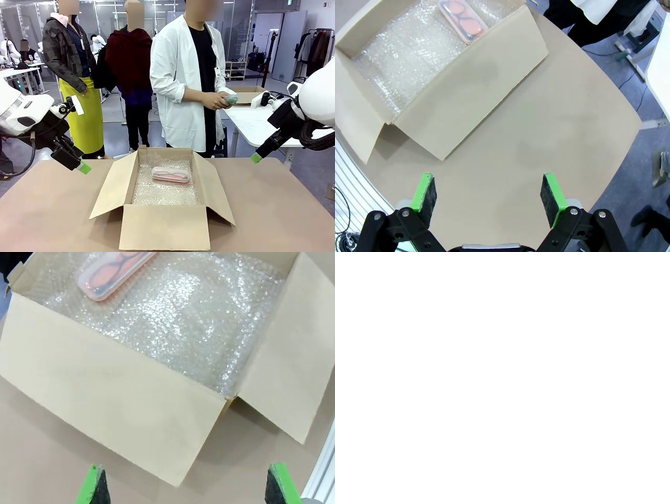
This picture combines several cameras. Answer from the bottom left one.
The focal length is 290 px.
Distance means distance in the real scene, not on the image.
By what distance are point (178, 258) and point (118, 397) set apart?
0.901ft

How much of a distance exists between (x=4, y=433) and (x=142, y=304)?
1.026ft

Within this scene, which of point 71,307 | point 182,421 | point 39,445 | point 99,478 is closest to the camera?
point 99,478

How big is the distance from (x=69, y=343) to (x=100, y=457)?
0.168 metres

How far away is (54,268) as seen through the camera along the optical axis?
42.8 cm

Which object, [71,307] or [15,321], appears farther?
[71,307]

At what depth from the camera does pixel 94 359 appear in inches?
13.47

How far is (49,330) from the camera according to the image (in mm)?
358

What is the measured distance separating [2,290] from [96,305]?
1.619 metres

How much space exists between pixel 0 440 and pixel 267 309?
1.584 feet

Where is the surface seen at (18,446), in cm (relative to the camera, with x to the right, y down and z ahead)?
(-24.1, 10.7, 41.0)

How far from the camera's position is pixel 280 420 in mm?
314

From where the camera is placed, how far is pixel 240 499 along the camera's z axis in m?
0.366

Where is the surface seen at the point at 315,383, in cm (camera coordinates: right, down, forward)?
(19.1, 0.5, 33.8)

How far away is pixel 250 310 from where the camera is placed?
1.413 feet

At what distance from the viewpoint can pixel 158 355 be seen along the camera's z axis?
424 mm

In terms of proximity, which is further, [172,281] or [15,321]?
[172,281]

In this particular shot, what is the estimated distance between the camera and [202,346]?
16.64 inches

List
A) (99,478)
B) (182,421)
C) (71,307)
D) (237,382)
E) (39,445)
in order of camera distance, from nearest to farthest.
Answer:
(99,478) → (182,421) → (237,382) → (39,445) → (71,307)

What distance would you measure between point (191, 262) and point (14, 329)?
0.307m

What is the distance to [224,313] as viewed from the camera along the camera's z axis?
1.426ft

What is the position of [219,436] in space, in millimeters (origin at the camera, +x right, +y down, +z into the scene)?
(73, 82, 394)

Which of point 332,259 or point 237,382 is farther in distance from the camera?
point 332,259
